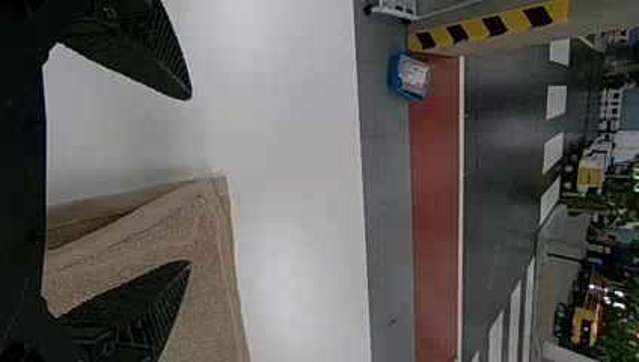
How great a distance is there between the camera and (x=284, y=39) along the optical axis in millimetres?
319

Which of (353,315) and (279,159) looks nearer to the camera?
(279,159)

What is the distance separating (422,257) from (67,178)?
2.451m

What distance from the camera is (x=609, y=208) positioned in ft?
22.445

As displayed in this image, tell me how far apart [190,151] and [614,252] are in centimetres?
1008.8

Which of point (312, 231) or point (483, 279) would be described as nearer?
point (312, 231)

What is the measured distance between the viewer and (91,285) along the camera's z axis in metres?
0.218

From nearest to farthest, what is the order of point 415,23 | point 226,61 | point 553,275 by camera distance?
1. point 226,61
2. point 415,23
3. point 553,275

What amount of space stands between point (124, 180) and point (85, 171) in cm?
2.4

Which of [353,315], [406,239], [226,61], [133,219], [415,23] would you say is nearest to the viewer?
[133,219]

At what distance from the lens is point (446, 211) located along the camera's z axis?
266.9cm

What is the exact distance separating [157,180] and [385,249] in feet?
6.174

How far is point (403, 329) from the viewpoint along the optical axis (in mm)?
2278

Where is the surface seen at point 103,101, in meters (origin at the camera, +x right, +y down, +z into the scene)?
(-0.144, -0.052, 0.215)

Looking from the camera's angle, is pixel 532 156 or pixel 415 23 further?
pixel 532 156

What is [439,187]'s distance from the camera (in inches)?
99.71

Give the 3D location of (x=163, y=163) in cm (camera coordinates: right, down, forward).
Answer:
(-11.8, -1.2, 24.6)

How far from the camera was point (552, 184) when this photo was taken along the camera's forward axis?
21.305 feet

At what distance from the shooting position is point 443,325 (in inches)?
111.31

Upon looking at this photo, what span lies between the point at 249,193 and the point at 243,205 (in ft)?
0.042

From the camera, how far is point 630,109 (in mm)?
10140

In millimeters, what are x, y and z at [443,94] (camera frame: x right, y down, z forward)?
(941, -647, 2463)

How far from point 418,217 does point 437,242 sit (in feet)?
1.476
